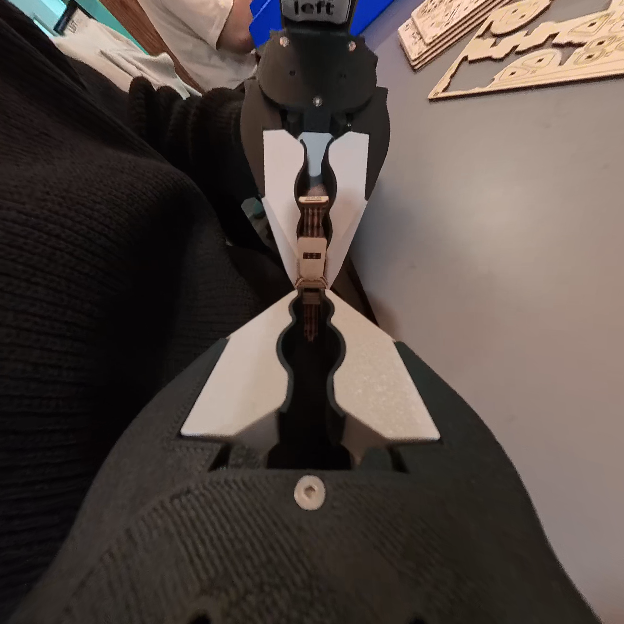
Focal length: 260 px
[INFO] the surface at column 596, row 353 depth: 0.11 m
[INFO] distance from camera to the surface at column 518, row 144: 0.16 m
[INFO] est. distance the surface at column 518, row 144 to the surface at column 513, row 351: 0.13 m
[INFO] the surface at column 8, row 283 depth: 0.12 m
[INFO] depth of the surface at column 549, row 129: 0.16 m
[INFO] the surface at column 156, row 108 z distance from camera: 0.27 m
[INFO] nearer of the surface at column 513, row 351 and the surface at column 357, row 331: the surface at column 357, row 331
